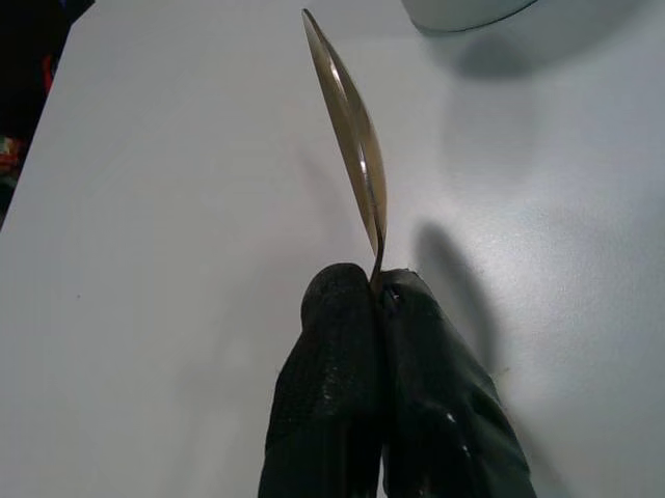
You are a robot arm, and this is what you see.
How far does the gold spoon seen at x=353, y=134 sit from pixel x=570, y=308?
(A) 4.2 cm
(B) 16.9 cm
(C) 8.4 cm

(C)

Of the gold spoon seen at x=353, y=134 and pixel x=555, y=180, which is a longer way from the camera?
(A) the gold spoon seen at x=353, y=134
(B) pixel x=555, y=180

(B)

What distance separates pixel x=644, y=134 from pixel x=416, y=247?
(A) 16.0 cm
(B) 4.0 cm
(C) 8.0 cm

(C)

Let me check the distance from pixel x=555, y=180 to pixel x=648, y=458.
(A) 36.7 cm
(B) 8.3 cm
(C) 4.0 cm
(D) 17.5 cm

(B)

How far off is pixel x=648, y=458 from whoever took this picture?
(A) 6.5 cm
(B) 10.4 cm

(B)

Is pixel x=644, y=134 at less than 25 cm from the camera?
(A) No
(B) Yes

(B)

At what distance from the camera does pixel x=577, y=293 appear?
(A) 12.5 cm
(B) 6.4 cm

(A)

